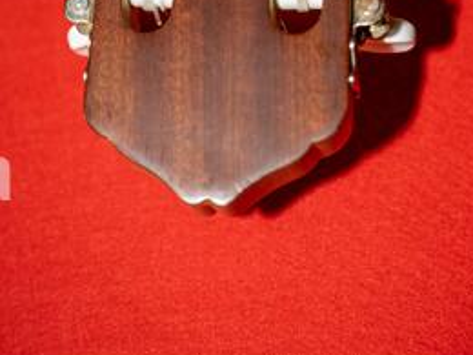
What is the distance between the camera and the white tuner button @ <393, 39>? 45.0 cm
